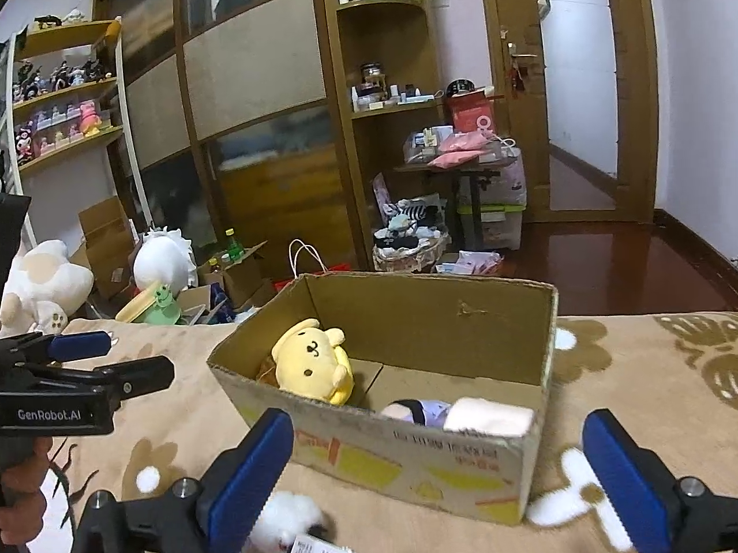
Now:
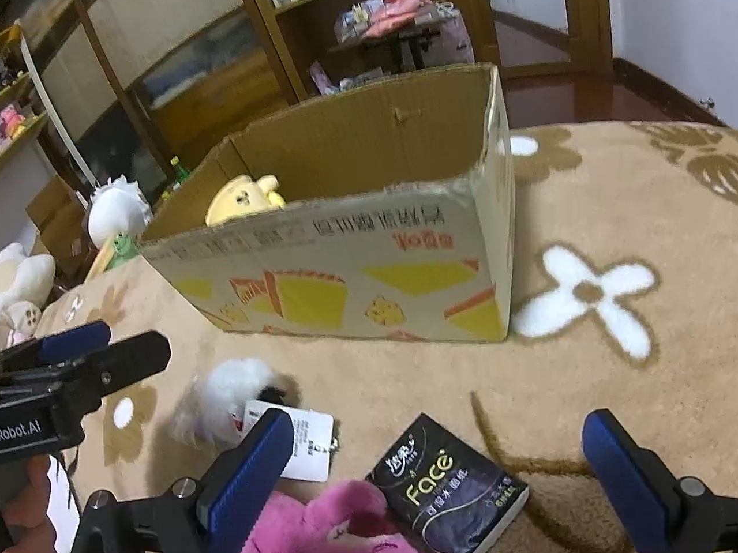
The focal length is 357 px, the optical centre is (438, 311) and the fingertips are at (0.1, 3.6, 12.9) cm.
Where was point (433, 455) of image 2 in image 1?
out of view
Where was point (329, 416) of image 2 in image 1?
out of view
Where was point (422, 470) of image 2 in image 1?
out of view
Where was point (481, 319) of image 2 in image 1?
[503, 511]
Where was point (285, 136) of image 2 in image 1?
[358, 295]
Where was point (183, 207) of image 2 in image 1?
[252, 334]
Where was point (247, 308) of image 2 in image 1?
[301, 448]
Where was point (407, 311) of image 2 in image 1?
[446, 494]
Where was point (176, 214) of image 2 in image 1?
[246, 340]
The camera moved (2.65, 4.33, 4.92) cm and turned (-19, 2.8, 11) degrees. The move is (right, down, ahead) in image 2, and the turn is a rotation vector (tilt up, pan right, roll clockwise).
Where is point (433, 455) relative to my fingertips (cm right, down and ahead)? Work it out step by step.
Same point in image 1: out of view, so can't triangulate
Depth by eye ≈ 14.9 cm
Right of the camera ≈ -0.2 cm
Down from the camera ≈ 6.4 cm
From the fingertips = (right, down, depth) - fingertips = (-0.2, 6.4, 14.9) - (0.1, 3.6, 12.9) = (-0.3, 2.8, 2.0) cm
Between the fingers? no
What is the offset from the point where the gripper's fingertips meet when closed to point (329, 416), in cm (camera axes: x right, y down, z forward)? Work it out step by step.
Same point in image 1: out of view, so can't triangulate
Depth by eye ≈ 18.9 cm
Right of the camera ≈ -6.1 cm
Down from the camera ≈ 6.0 cm
From the fingertips = (right, down, depth) - fingertips = (-6.1, 6.0, 18.9) - (0.1, 3.6, 12.9) = (-6.2, 2.4, 6.0) cm
Between the fingers? no
